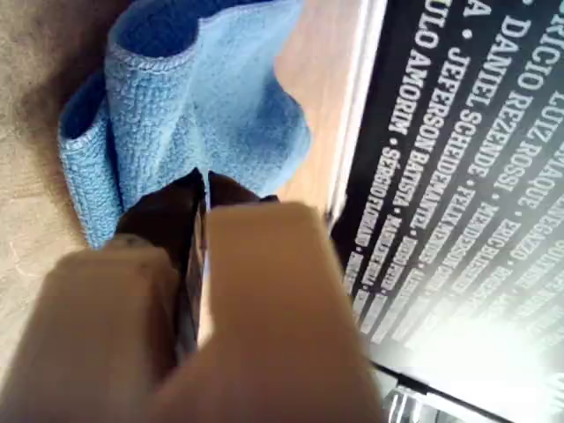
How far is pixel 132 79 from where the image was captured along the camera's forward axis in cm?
11.3
